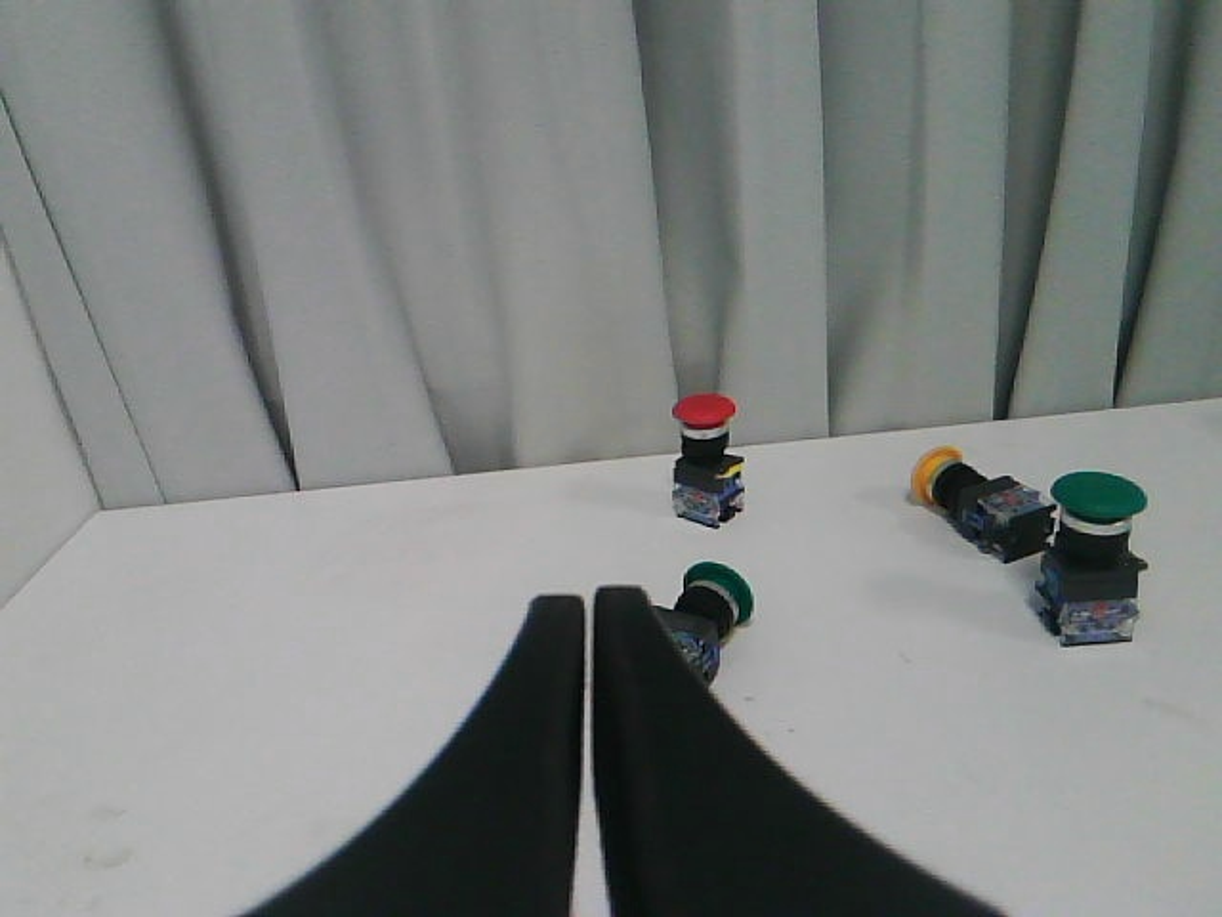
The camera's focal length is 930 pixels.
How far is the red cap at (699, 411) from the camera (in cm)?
56.1
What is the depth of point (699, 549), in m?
0.559
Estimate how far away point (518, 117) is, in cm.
57.7
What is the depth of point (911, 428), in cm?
68.5
